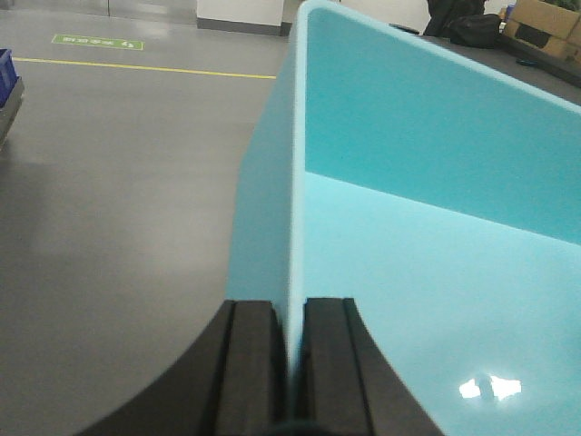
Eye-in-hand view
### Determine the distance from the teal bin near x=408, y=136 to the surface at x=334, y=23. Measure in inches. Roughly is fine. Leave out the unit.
3

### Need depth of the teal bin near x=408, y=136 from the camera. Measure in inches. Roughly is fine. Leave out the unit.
10

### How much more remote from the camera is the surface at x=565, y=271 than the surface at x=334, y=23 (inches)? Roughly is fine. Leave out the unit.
5

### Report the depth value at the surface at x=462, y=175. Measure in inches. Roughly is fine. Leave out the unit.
11

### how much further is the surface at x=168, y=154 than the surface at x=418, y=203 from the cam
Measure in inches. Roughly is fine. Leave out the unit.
71

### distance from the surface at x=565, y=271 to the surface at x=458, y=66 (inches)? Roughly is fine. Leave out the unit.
7

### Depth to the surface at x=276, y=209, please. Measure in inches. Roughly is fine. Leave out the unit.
6

